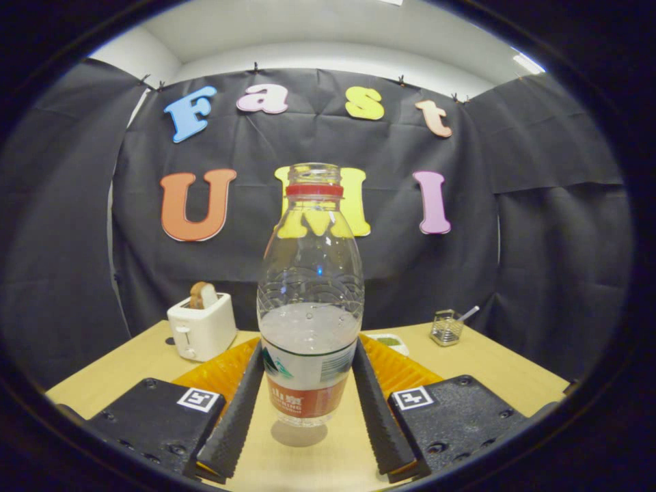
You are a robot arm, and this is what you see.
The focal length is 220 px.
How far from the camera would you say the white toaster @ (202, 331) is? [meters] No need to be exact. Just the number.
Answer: 0.44
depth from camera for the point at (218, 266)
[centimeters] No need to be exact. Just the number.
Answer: 72
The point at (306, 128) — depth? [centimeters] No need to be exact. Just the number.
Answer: 78
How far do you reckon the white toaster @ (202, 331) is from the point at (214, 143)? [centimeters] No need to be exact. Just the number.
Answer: 80
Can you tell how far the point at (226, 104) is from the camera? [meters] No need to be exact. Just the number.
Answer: 0.71
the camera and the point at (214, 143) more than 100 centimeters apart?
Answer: no
